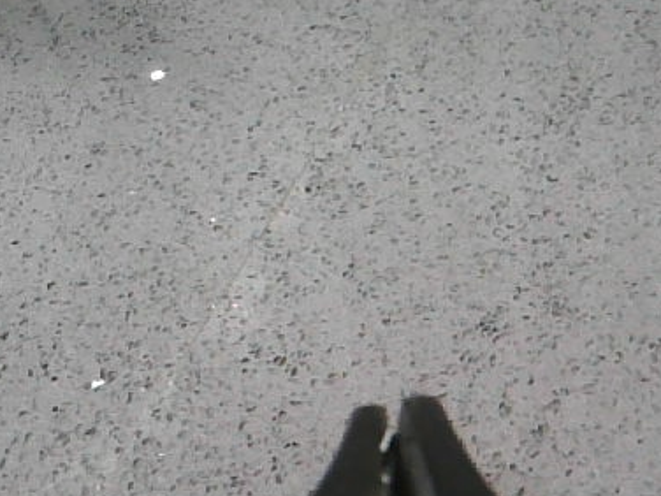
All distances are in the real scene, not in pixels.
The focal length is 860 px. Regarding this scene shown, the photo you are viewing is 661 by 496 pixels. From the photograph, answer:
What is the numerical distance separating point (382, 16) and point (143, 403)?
7.07 inches

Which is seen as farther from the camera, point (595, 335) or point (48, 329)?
point (48, 329)

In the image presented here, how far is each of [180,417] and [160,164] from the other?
10.2 centimetres

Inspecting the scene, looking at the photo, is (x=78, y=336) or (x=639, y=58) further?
(x=639, y=58)

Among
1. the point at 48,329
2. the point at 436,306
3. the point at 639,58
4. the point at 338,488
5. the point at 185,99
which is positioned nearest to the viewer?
the point at 338,488

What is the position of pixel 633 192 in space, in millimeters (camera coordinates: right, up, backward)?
(99, 18, -278)

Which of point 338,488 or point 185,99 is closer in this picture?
point 338,488

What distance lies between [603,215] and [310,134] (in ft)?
0.359

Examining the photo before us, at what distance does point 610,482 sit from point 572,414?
0.021 metres

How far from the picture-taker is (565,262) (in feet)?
0.875

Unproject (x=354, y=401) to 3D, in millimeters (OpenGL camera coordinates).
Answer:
(7, -45, -253)

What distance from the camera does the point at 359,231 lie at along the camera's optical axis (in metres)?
0.288

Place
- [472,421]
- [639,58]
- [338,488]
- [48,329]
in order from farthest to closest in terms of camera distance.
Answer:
1. [639,58]
2. [48,329]
3. [472,421]
4. [338,488]

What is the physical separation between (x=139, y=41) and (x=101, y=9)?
0.099 feet

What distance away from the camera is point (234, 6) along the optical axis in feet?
1.201

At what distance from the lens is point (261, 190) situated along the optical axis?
305 millimetres

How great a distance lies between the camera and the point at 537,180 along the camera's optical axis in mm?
287

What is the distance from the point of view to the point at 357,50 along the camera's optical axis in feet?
1.113

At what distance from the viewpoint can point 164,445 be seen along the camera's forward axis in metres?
0.255

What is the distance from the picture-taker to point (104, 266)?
29.7 cm

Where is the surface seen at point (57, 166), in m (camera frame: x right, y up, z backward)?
(-0.100, 0.030, -0.329)

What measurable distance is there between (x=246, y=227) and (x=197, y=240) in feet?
0.056

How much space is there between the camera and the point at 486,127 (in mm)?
305
